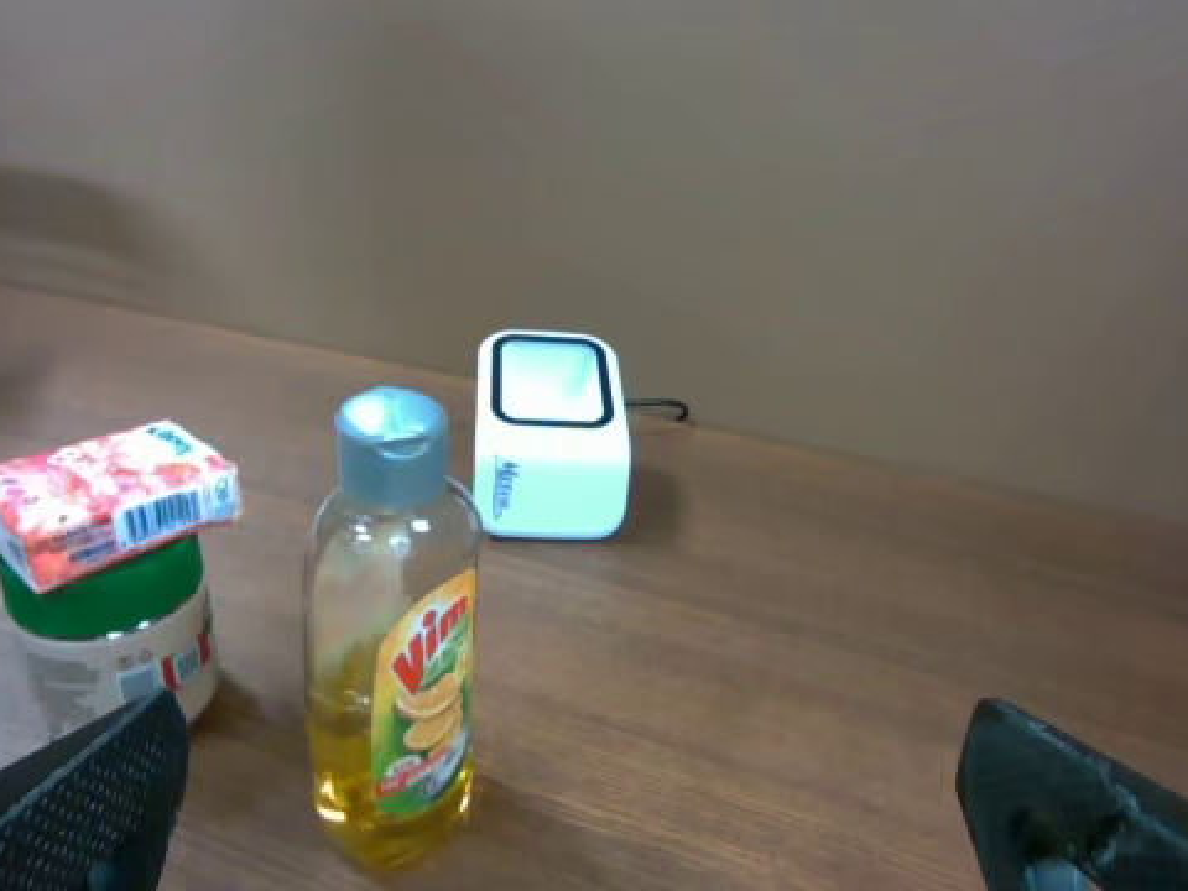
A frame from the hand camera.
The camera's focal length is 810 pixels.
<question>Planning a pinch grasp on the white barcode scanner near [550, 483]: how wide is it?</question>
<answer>8.7 cm wide.</answer>
